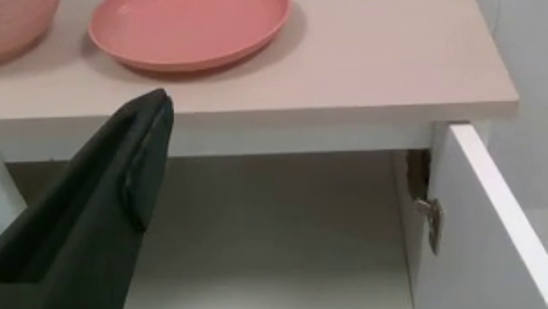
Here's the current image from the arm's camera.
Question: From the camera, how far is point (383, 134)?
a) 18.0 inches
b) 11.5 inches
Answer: a

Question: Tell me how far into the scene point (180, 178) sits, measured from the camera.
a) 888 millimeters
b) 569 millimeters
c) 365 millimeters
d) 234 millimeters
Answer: a

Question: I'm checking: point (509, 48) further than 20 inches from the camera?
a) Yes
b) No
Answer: a

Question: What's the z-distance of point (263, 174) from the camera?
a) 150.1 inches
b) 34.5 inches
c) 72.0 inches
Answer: b

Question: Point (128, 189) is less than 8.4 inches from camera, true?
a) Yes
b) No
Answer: a

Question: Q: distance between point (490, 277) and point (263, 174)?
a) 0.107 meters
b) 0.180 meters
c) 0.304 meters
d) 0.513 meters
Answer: d

